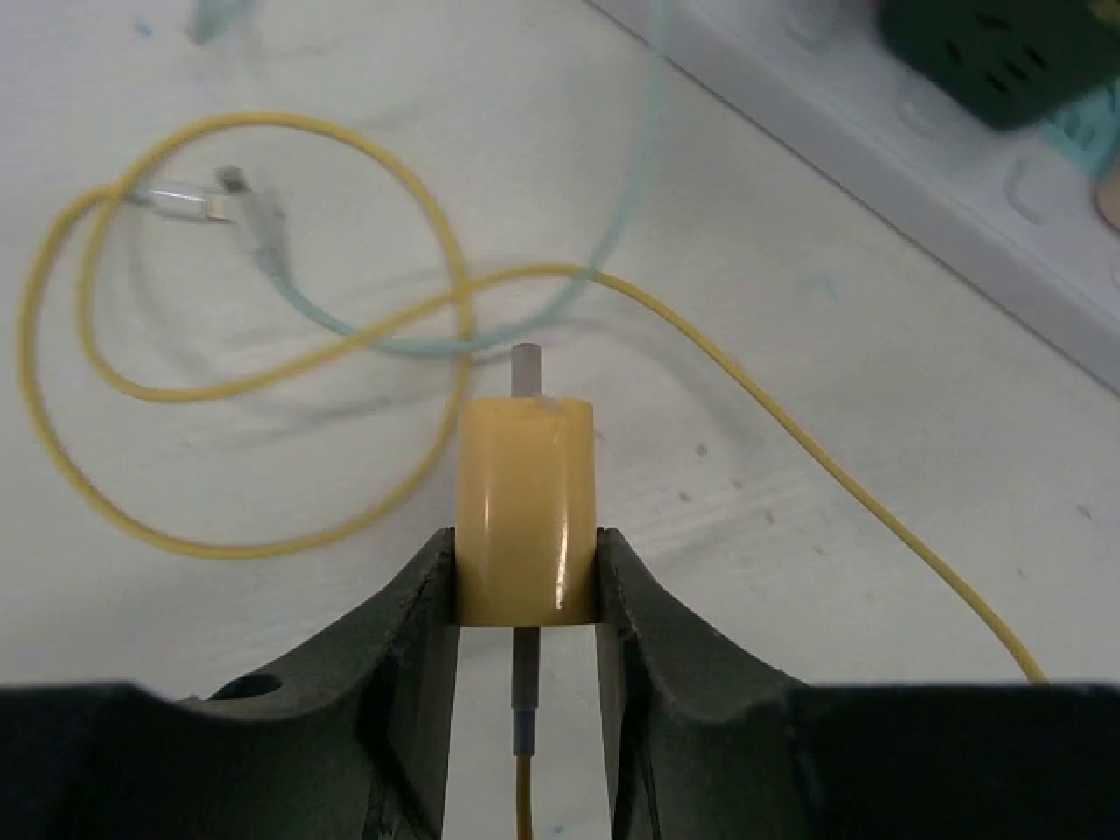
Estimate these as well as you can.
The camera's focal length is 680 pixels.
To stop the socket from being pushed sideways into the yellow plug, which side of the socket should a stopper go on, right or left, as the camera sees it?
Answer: left
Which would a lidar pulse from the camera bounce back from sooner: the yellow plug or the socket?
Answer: the yellow plug
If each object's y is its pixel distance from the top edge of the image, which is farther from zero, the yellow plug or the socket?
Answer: the yellow plug
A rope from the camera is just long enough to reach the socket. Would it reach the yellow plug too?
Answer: yes
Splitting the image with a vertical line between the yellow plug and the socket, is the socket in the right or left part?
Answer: right
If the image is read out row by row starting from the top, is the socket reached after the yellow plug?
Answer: no
